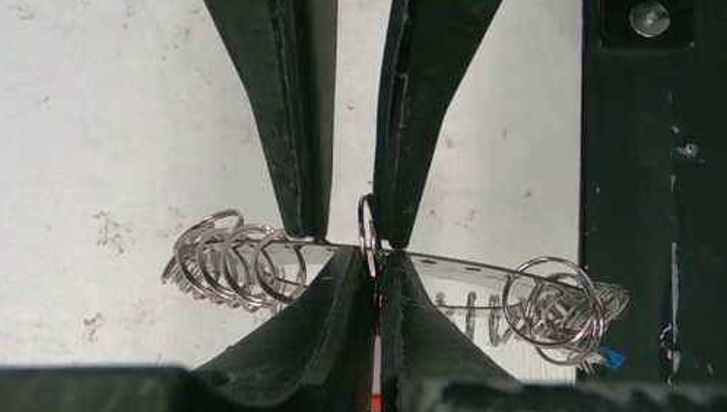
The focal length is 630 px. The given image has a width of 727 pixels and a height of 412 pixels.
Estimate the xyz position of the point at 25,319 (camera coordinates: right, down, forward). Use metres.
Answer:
(-0.252, 0.084, 0.486)

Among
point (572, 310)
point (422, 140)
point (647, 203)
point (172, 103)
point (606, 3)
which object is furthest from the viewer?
point (172, 103)

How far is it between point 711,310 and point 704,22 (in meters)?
0.219

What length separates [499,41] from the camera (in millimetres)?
487

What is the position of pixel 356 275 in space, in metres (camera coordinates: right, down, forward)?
(-0.001, 0.013, 0.121)

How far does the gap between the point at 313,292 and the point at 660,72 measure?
0.441 meters

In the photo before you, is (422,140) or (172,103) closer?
(422,140)

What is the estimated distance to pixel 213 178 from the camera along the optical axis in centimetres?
49.1

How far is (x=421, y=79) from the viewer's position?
4.29 inches

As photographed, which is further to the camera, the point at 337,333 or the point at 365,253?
the point at 365,253

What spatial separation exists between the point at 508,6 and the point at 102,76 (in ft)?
1.088

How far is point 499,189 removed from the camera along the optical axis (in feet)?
1.521

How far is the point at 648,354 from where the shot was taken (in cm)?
42.7

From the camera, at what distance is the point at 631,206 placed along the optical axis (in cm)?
44.8

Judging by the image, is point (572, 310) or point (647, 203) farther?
point (647, 203)

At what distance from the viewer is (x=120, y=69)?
51.9 centimetres

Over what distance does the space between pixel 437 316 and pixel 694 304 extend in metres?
0.400

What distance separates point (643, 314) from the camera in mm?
433

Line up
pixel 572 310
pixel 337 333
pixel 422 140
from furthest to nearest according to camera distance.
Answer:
pixel 572 310 → pixel 422 140 → pixel 337 333

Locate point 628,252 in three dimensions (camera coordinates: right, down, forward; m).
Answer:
(0.190, 0.033, 0.442)

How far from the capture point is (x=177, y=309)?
1.554 ft

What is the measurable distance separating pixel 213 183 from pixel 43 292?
15.1cm

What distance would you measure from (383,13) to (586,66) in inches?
6.48
